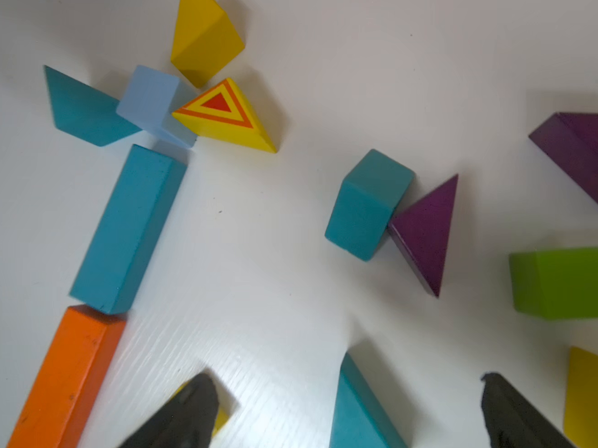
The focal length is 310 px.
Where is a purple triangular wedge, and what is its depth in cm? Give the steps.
Position in the image: (420, 226)
Opposite edges: (388, 226), (448, 236)
Apparent size = sqrt((448 - 388)^2 + (236 - 226)^2) = 61 px
True size ≈ 3.0 cm
Depth = focal length * true size / apparent size = 310 * 3.0 / 61 = 15.2 cm
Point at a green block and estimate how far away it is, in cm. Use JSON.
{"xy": [560, 280], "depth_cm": 14.1}
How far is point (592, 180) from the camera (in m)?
0.16
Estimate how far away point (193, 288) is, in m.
0.18
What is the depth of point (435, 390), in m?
0.16
